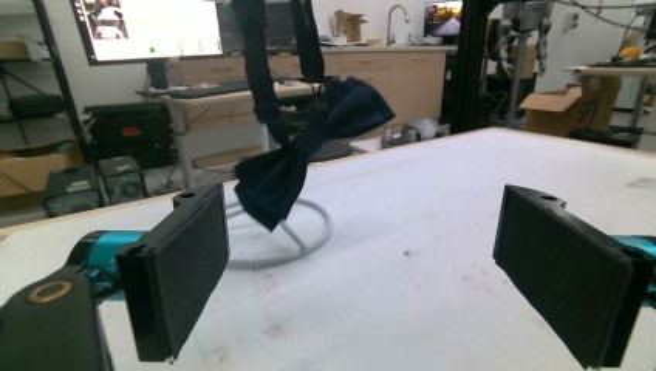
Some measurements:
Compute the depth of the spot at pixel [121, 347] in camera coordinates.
0.20 meters

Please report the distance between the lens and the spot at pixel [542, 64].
3.25 meters

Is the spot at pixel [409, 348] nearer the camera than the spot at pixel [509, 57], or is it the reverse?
the spot at pixel [409, 348]

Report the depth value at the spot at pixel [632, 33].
2.84 meters

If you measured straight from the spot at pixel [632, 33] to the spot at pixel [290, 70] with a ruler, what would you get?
2.92 meters

